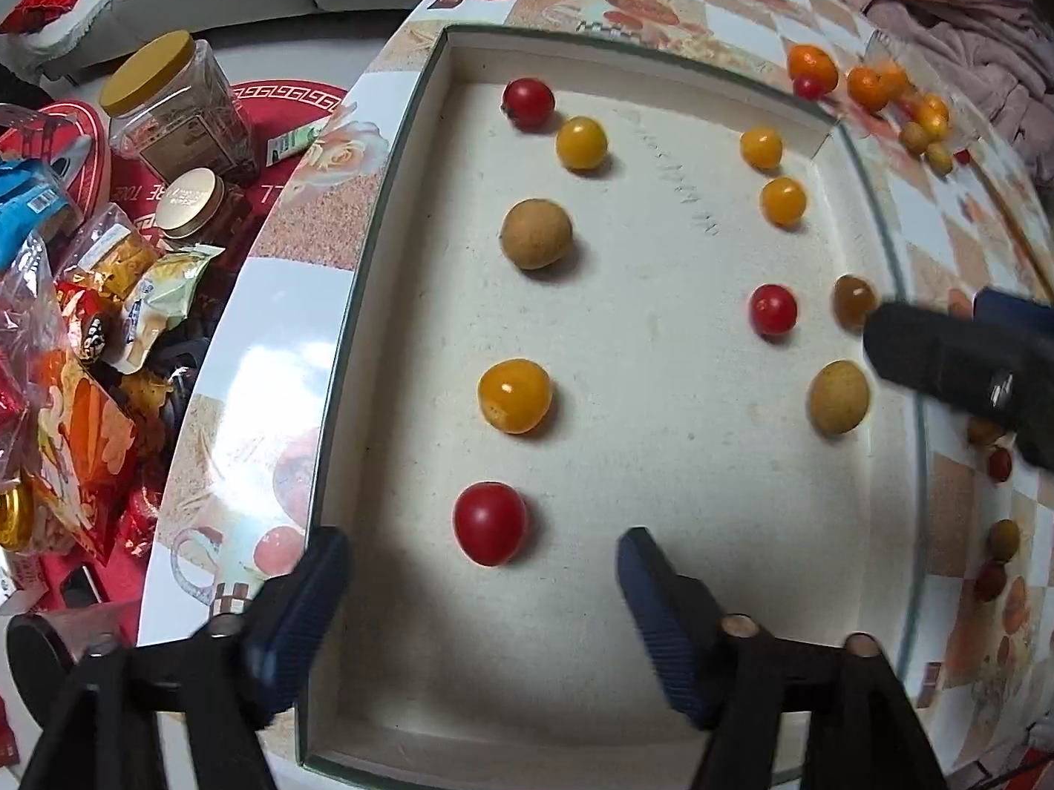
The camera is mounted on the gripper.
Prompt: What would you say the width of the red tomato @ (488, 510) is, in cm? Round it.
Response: About 2 cm across.

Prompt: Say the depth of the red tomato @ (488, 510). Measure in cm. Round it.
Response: The camera is 12 cm from the red tomato @ (488, 510).

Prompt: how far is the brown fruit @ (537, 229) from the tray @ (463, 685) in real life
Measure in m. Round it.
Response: I get 0.15 m.

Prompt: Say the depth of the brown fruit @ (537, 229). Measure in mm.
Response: 140 mm, roughly.

